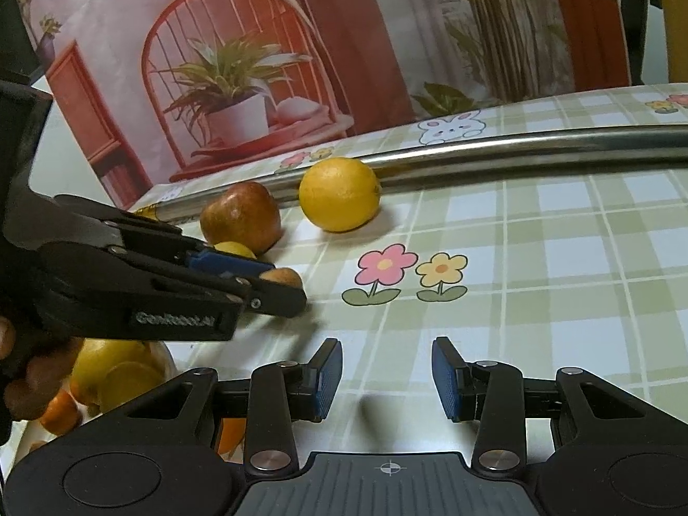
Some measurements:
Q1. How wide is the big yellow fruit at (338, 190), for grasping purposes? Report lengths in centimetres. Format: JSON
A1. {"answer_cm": 6}

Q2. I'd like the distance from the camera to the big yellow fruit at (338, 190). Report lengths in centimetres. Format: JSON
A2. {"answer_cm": 27}

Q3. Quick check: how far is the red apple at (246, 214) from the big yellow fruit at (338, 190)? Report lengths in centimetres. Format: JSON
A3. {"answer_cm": 8}

